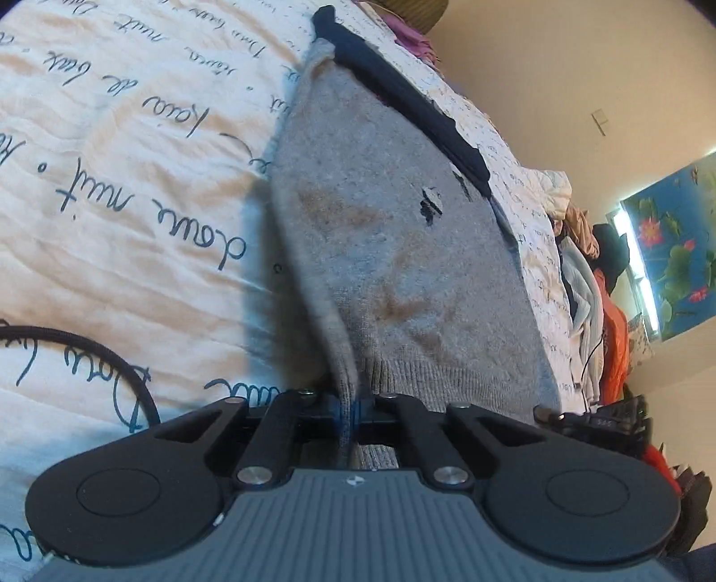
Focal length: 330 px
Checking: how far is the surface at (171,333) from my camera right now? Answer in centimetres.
11.1

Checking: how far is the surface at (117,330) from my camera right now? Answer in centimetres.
9.6

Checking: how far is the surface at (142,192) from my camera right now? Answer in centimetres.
11.5

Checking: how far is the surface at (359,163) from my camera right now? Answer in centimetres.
23.9

